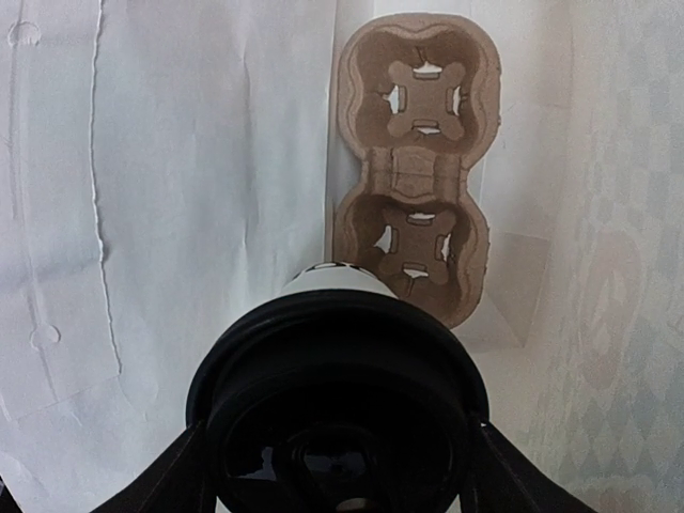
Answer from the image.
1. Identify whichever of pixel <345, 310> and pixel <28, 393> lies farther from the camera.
pixel <28, 393>
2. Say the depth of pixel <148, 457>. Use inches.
11.5 in
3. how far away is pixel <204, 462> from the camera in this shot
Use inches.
3.3 in
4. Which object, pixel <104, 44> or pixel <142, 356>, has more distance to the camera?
pixel <142, 356>
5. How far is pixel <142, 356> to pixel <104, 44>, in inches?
9.4 in
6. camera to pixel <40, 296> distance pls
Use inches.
8.8 in
